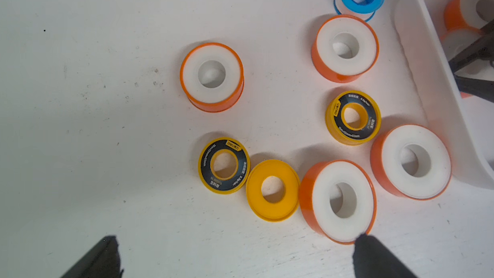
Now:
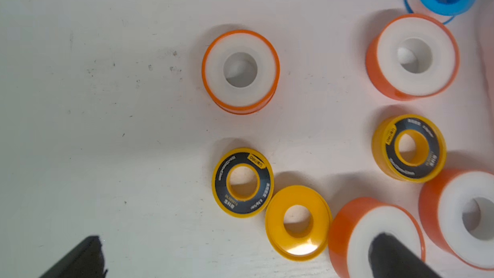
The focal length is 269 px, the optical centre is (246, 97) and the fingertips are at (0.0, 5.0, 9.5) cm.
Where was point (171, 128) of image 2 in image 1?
[159, 131]
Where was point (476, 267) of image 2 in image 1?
[418, 199]
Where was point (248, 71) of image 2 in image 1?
[219, 76]
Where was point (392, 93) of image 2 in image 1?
[334, 77]
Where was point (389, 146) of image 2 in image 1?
[336, 117]
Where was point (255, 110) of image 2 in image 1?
[228, 106]
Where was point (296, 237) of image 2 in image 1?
[273, 202]
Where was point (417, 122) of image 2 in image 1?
[355, 96]
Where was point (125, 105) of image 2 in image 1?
[117, 118]
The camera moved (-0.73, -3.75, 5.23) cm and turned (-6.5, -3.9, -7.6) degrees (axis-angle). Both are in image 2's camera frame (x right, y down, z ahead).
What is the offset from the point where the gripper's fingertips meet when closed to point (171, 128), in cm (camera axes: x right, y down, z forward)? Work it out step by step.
Match in image 1: (159, 131)
Lens distortion: small
With the camera's turn undone = (159, 131) rotated by (6.5, 3.9, 7.6) degrees = (178, 90)
Parallax in y = 90 - 128 = -38 px
Pixels from centre = 90 - 97 = -7 px
Depth = (focal length * move down - pixels from centre * move ahead) / parallax = (269 * (-3.75) - (-7) * 5.23) / (-38) = (-1008.75 - (-36.61)) / (-38) = -972.14 / (-38) = 25.6 cm
Right of the camera: about -7.1 cm
Down from the camera: about 2.7 cm
From the fingertips = (right, down, depth) - fingertips = (-7.1, 2.7, 25.6) - (0.0, 5.0, 9.5) = (-7.1, -2.3, 16.1) cm
Between the fingers? no
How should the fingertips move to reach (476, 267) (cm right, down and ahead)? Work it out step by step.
Match in image 1: (418, 199)
Lens distortion: small
With the camera's turn undone = (418, 199) rotated by (6.5, 3.9, 7.6) degrees = (424, 192)
Parallax in y = 192 - 267 = -75 px
Pixels from centre = 192 - 97 = 95 px
Depth = (focal length * move down - pixels from centre * move ahead) / parallax = (269 * (-3.75) - 95 * 5.23) / (-75) = (-1008.75 - 496.85) / (-75) = -1505.6 / (-75) = 20.1 cm
Right of the camera: about 17.2 cm
Down from the camera: about 11.9 cm
From the fingertips = (right, down, depth) - fingertips = (17.2, 11.9, 20.1) - (0.0, 5.0, 9.5) = (17.2, 6.9, 10.6) cm
Between the fingers? no
